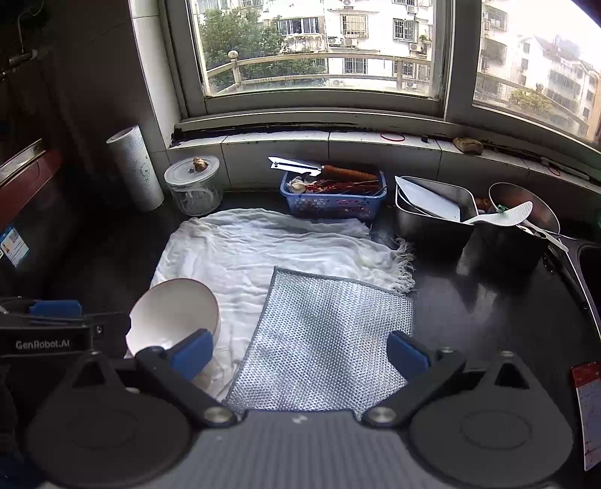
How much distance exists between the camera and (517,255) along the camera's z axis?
13.86 inches

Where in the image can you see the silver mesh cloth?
[327,335]

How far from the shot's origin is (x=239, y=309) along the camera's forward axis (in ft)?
1.143

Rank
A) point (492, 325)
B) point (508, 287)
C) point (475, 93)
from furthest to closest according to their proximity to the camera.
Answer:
1. point (475, 93)
2. point (508, 287)
3. point (492, 325)

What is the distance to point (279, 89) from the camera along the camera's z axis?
0.484 meters

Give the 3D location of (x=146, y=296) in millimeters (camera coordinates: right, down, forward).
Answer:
(-184, 37, 298)

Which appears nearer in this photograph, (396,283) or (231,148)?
(396,283)

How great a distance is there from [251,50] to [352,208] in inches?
15.14

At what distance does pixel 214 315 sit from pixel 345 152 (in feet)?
1.143

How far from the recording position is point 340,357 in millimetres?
290

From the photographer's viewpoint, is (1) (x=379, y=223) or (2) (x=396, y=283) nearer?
(2) (x=396, y=283)

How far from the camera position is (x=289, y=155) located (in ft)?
1.569

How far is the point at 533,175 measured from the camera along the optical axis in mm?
385

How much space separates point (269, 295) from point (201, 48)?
0.516 m

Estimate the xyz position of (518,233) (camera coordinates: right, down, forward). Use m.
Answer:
(0.323, -0.049, 0.323)

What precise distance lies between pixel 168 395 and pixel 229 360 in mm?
255

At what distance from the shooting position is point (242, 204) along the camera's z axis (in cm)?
50.5

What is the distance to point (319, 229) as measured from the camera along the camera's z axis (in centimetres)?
42.9
